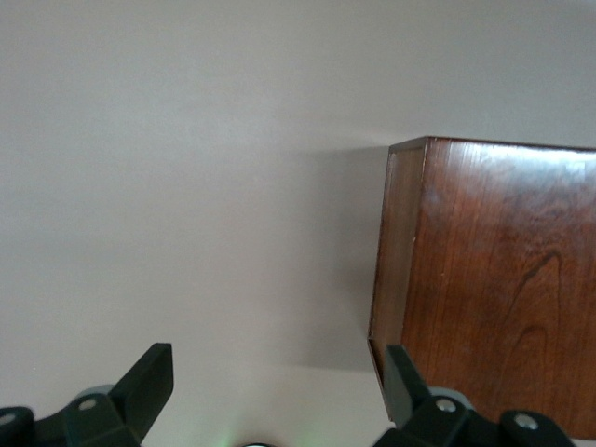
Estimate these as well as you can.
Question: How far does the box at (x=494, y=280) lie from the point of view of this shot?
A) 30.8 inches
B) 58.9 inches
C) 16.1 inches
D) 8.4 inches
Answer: C

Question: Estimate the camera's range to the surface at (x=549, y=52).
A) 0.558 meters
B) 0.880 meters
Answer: A

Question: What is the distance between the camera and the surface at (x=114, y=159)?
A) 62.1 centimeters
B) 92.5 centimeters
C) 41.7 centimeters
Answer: A

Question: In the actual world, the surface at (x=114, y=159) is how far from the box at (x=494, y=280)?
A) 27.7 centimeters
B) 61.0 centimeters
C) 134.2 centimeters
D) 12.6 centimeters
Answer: B

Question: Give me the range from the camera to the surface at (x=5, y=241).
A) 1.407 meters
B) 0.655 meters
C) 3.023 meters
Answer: B

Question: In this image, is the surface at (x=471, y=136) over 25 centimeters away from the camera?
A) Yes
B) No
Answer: A

